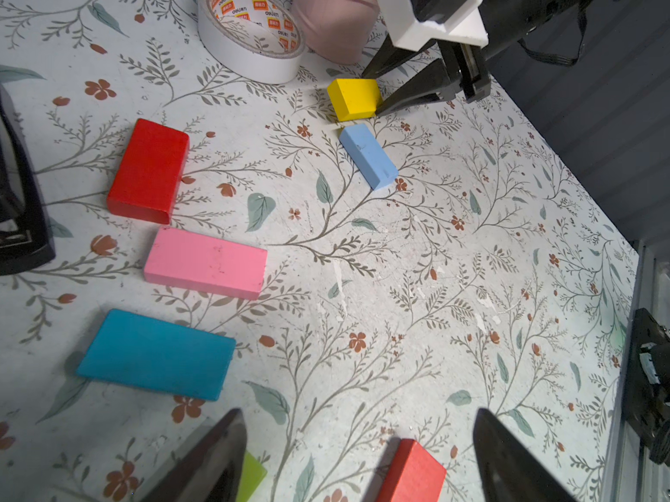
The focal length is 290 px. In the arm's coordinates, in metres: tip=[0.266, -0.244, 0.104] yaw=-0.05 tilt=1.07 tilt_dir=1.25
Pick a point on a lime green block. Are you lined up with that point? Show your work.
Lime green block: at (253, 472)
Where the gripper would land if it went straight down: (288, 432)
Offset right in the picture ≈ -0.018 m
Offset up in the picture ≈ -0.017 m
Picture right, in the arm's axes = (cos(yaw), sin(yaw)) = (cos(-0.05), sin(-0.05)) = (0.999, -0.050)
Picture up, in the arm's axes = (-sin(yaw), cos(yaw)) = (0.050, 0.999)
Move = offset right · picture right + offset up · picture up = -0.018 · (0.999, -0.050) + (-0.017) · (0.050, 0.999) = (-0.019, -0.016) m
Goal = tip + move = (0.266, -0.244) + (-0.019, -0.016) = (0.247, -0.260) m
Distance to move = √((-0.019)² + (-0.016)²) = 0.025 m
Lined up (within 0.02 m)? 0.025 ≥ 0.02, so no
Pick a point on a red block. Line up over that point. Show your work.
Red block: at (147, 182)
Where the gripper would land if it went straight down: (288, 432)
Offset right in the picture ≈ -0.103 m
Offset up in the picture ≈ 0.117 m
Picture right, in the arm's axes = (cos(yaw), sin(yaw)) = (cos(-0.05), sin(-0.05)) = (0.999, -0.050)
Picture up, in the arm's axes = (-sin(yaw), cos(yaw)) = (0.050, 0.999)
Move = offset right · picture right + offset up · picture up = -0.103 · (0.999, -0.050) + 0.117 · (0.050, 0.999) = (-0.097, 0.122) m
Goal = tip + move = (0.266, -0.244) + (-0.097, 0.122) = (0.169, -0.122) m
Distance to move = √((-0.097)² + 0.122²) = 0.156 m
Lined up already (within 0.02 m)? 0.156 ≥ 0.02, so no
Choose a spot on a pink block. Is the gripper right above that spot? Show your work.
Pink block: at (193, 262)
Where the gripper would land if it went straight down: (288, 432)
Offset right in the picture ≈ -0.069 m
Offset up in the picture ≈ 0.077 m
Picture right, in the arm's axes = (cos(yaw), sin(yaw)) = (cos(-0.05), sin(-0.05)) = (0.999, -0.050)
Picture up, in the arm's axes = (-sin(yaw), cos(yaw)) = (0.050, 0.999)
Move = offset right · picture right + offset up · picture up = -0.069 · (0.999, -0.050) + 0.077 · (0.050, 0.999) = (-0.065, 0.080) m
Goal = tip + move = (0.266, -0.244) + (-0.065, 0.080) = (0.201, -0.164) m
Distance to move = √((-0.065)² + 0.080²) = 0.103 m
Lined up (within 0.02 m)? 0.103 ≥ 0.02, so no
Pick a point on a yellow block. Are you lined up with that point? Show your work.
Yellow block: at (354, 94)
Where the gripper would land if it went straight down: (288, 432)
Offset right in the picture ≈ 0.019 m
Offset up in the picture ≈ 0.255 m
Picture right, in the arm's axes = (cos(yaw), sin(yaw)) = (cos(-0.05), sin(-0.05)) = (0.999, -0.050)
Picture up, in the arm's axes = (-sin(yaw), cos(yaw)) = (0.050, 0.999)
Move = offset right · picture right + offset up · picture up = 0.019 · (0.999, -0.050) + 0.255 · (0.050, 0.999) = (0.032, 0.254) m
Goal = tip + move = (0.266, -0.244) + (0.032, 0.254) = (0.298, 0.010) m
Distance to move = √(0.032² + 0.254²) = 0.256 m
Lined up (within 0.02 m)? 0.256 ≥ 0.02, so no
